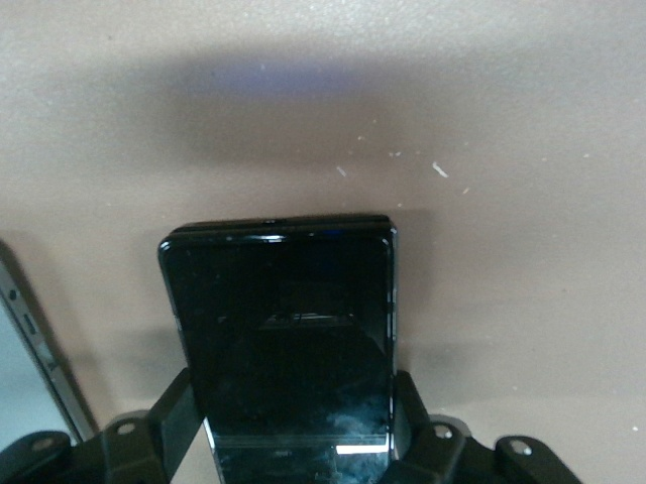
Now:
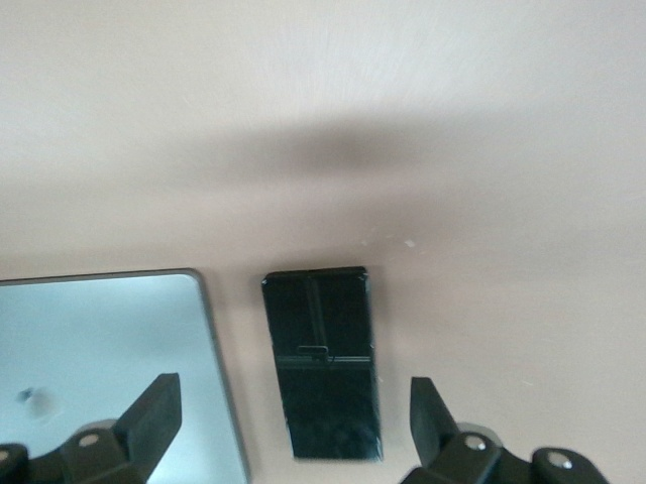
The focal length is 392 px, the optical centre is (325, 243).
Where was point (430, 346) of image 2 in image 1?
[469, 374]
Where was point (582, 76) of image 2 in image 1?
out of view
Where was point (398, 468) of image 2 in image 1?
out of view
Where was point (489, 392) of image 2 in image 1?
[567, 448]
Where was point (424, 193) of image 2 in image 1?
[485, 41]
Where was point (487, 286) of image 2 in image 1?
[596, 260]
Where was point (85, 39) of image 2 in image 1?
out of view
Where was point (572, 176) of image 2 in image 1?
out of view
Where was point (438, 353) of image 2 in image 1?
[483, 386]
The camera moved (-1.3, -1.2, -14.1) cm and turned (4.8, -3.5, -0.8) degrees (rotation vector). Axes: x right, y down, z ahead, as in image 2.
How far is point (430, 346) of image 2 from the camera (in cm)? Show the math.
Match in image 1: (469, 374)
Lens distortion: small
Without the rotation = (469, 374) rotated by (-4.8, 3.5, 0.8) degrees = (500, 418)
Parallax in y = 418 - 346 = 72 px
Pixels from centre = 418 - 243 = 175 px
Depth = (focal length · move down - pixels from centre · move ahead) / parallax = (392 · (-1.2) - 175 · (-14.1)) / 72 = (-470.4 - (-2467.5)) / 72 = 1997.1 / 72 = 27.7 cm
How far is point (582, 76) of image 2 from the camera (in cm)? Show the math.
Match in image 1: out of view, so can't triangulate
Depth by eye ≈ 21.3 cm
